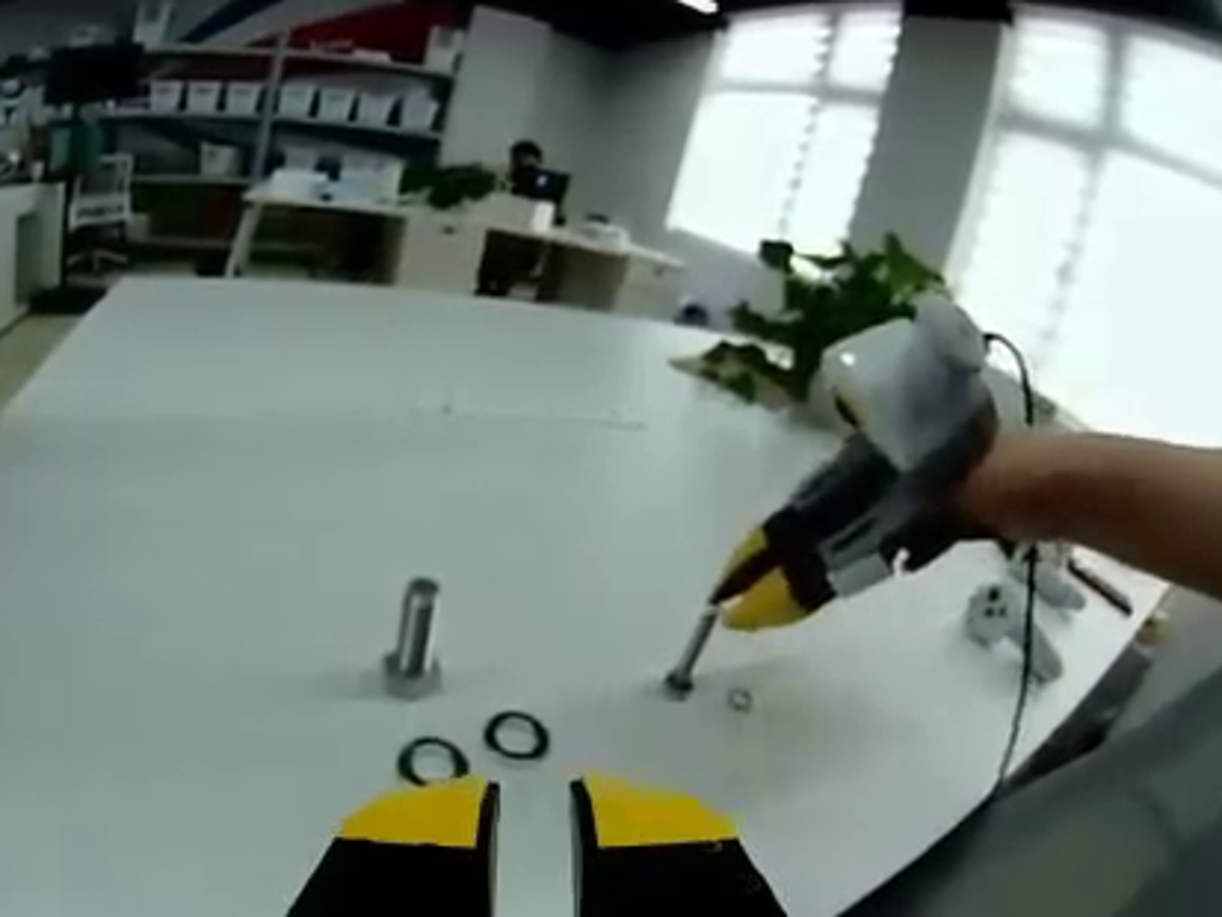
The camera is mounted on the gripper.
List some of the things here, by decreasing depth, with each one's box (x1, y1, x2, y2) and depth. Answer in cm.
1. white storage bin: [399, 92, 441, 130]; 460.7 cm
2. white storage bin: [355, 92, 399, 127]; 445.6 cm
3. white storage bin: [317, 86, 355, 121]; 432.9 cm
4. white storage bin: [278, 83, 320, 118]; 420.5 cm
5. computer monitor: [509, 166, 571, 207]; 360.6 cm
6. white office chair: [65, 154, 133, 272]; 330.6 cm
7. white cabinet: [394, 213, 488, 293]; 294.9 cm
8. computer monitor: [44, 44, 142, 106]; 242.1 cm
9. green potted plant: [692, 234, 944, 405]; 92.5 cm
10. silver metal bolt: [382, 577, 441, 698]; 32.3 cm

